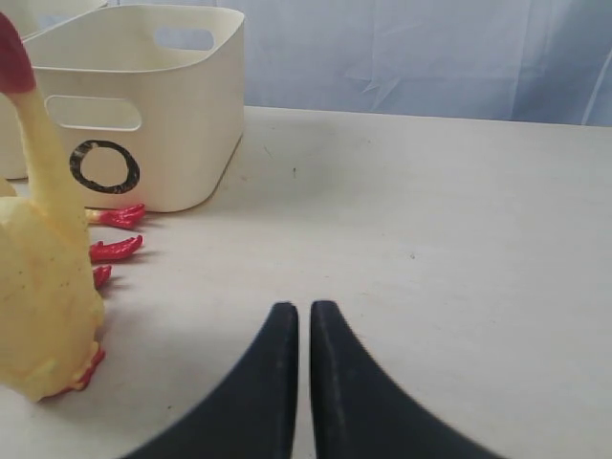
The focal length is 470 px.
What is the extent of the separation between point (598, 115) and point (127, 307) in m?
0.71

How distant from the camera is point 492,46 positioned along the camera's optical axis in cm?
69.4

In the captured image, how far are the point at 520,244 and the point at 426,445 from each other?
40.3 cm

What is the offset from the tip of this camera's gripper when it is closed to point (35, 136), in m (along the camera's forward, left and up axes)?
(0.106, 0.127, 0.066)

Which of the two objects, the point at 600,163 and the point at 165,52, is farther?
the point at 165,52

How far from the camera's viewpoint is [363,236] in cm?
43.2

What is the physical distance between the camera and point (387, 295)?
368 millimetres

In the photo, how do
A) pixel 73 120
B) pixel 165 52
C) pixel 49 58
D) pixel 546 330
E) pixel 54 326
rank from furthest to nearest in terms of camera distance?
pixel 165 52 → pixel 49 58 → pixel 73 120 → pixel 546 330 → pixel 54 326

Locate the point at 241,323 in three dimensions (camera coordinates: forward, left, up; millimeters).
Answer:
(345, 46, -84)

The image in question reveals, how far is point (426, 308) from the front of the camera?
35.8 cm

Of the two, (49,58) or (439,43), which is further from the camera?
(439,43)

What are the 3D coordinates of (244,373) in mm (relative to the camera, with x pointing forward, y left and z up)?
(83, 11, -29)

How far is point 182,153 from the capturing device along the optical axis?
0.41 m

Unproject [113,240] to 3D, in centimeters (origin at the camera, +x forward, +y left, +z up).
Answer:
(42.0, 17.0, -2.8)

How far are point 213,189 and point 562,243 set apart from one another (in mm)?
336

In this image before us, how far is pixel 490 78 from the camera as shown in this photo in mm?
719

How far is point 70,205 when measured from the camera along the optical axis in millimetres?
258

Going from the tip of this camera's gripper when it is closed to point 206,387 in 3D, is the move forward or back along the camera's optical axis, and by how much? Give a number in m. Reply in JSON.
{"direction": "forward", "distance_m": 0.181}

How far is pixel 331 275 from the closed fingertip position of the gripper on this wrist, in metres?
0.27

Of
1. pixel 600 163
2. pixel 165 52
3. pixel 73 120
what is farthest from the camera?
pixel 165 52

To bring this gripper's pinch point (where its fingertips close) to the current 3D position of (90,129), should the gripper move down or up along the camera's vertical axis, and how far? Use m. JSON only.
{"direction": "up", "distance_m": 0.096}

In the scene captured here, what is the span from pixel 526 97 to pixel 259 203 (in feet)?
1.59

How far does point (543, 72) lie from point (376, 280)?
1.652 ft

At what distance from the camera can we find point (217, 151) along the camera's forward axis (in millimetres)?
479

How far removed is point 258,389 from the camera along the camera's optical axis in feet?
0.26

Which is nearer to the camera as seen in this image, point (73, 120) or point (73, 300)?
point (73, 300)

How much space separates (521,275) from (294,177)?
0.25 m
